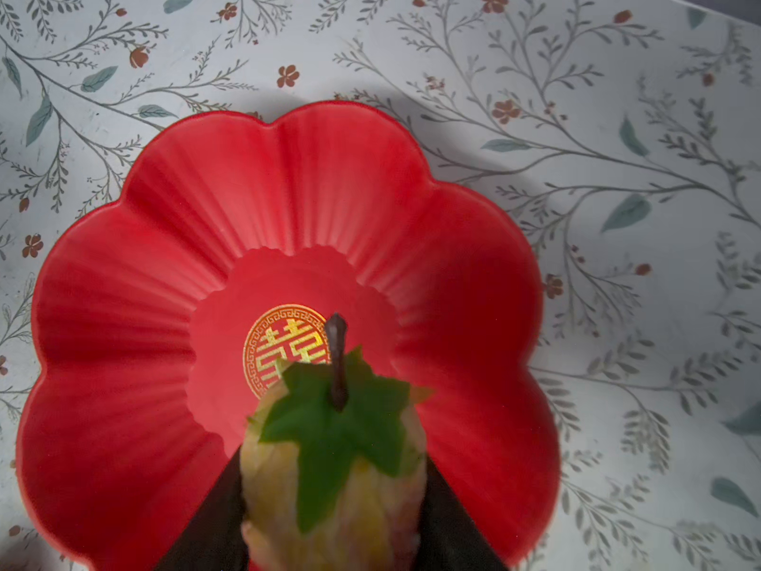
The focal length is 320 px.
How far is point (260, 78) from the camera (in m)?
0.226
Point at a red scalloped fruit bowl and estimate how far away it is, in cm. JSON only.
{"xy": [265, 227], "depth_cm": 20.0}
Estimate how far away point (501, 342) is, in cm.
14.5
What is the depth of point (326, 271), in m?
0.199
